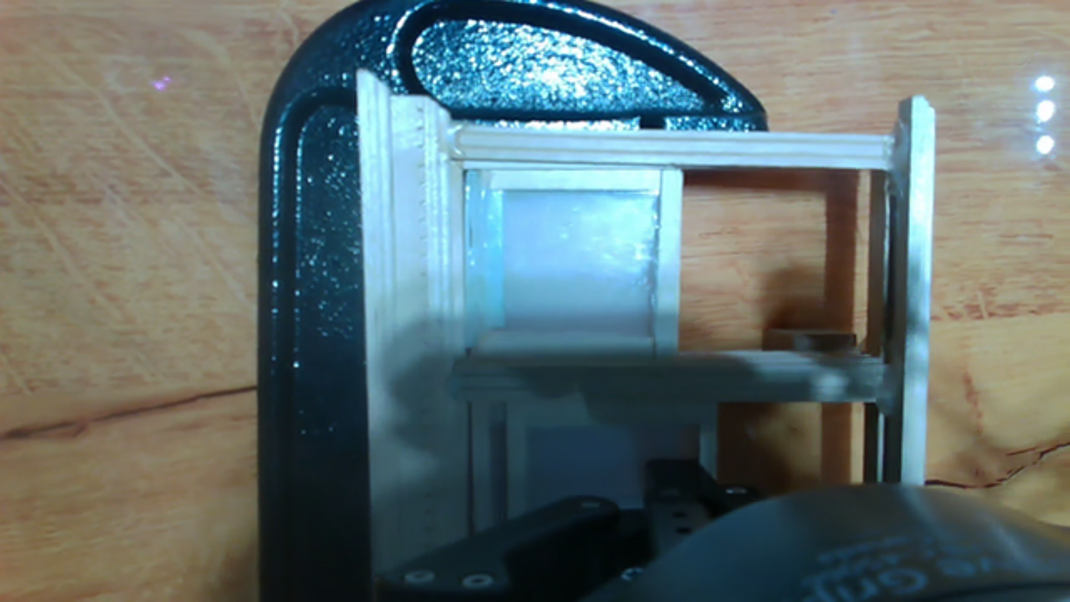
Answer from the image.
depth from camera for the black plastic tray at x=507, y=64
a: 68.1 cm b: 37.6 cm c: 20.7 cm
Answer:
c: 20.7 cm
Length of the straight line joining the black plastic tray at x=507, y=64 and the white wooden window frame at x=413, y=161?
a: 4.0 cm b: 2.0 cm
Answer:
a: 4.0 cm
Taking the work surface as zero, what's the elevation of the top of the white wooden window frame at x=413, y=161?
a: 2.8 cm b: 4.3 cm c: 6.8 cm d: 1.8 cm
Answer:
b: 4.3 cm
